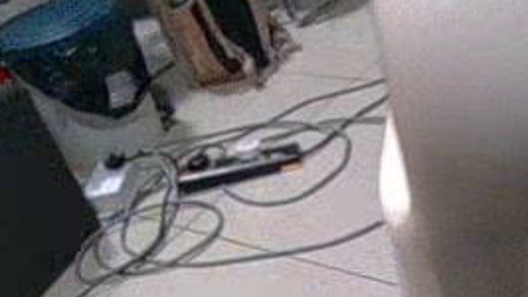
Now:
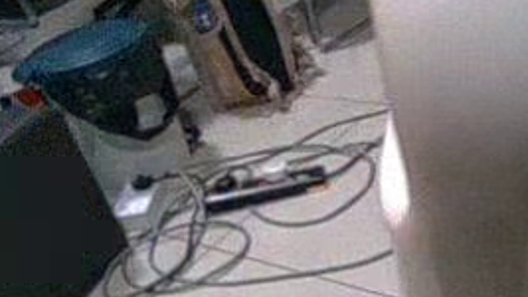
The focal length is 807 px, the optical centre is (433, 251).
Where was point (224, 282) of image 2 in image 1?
[197, 263]
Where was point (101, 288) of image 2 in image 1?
[73, 269]
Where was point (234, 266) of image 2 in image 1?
[207, 246]
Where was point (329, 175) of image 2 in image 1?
[304, 152]
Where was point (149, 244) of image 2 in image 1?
[121, 225]
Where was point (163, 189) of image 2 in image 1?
[135, 168]
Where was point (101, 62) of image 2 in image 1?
[70, 38]
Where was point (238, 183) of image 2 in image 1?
[211, 161]
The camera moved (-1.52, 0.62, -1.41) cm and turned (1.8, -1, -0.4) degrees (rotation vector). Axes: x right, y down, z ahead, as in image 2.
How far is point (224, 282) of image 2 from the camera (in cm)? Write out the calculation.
In image 1: (197, 263)
Lens distortion: small
Corrected for the turn = (197, 263) rotated by (-1.8, 1, 0.4) degrees = (212, 287)
Parallax in x = 212 − 224 = -12 px
Pixels from centre = 212 − 433 = -221 px
Depth = (focal length × move right − pixels from centre × move ahead) ÷ parallax = (807 × (-1.52) − (-221) × (-1.41)) ÷ (-12) = (-1226.64 − 311.61) ÷ (-12) = -1538.25 ÷ (-12) = 128.2 cm
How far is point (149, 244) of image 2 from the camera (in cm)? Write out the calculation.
In image 1: (121, 225)
Lens distortion: small
Corrected for the turn = (121, 225) rotated by (-1.8, 1, 0.4) degrees = (137, 248)
Parallax in x = 137 − 149 = -12 px
Pixels from centre = 137 − 433 = -296 px
Depth = (focal length × move right − pixels from centre × move ahead) ÷ parallax = (807 × (-1.52) − (-296) × (-1.41)) ÷ (-12) = (-1226.64 − 417.36) ÷ (-12) = -1644 ÷ (-12) = 137.0 cm
